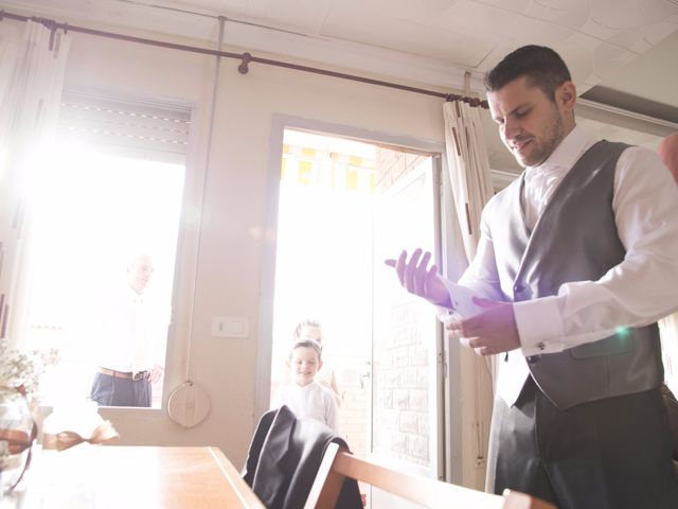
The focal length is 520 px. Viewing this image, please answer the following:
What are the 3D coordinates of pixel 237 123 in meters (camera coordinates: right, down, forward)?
(-0.55, -0.71, 2.83)

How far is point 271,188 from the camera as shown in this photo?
2785 mm

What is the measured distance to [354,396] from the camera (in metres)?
5.41

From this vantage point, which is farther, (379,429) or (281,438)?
(379,429)

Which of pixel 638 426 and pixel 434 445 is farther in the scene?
pixel 434 445

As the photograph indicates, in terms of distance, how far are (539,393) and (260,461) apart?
0.66m

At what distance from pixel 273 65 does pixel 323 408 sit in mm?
2174

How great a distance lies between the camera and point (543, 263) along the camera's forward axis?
119 centimetres

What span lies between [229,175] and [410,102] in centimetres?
125

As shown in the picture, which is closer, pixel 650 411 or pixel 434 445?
pixel 650 411

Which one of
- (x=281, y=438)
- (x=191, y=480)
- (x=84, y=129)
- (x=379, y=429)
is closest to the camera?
(x=191, y=480)

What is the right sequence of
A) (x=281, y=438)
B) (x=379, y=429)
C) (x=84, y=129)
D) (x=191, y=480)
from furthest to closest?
(x=379, y=429) > (x=84, y=129) > (x=281, y=438) > (x=191, y=480)

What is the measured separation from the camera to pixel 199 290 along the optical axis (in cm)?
256

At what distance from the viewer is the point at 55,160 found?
8.77 feet

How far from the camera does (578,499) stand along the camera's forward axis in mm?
1037

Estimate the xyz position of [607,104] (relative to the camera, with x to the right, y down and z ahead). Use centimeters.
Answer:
(192, -107, 371)

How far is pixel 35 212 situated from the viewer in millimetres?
2350

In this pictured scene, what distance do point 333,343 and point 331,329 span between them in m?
0.15

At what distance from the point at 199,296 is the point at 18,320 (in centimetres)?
76

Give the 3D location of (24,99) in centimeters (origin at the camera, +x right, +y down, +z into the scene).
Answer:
(-145, -72, 240)

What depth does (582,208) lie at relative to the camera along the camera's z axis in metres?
1.17

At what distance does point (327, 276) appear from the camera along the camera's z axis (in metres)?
5.60

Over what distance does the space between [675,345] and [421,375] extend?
165 centimetres
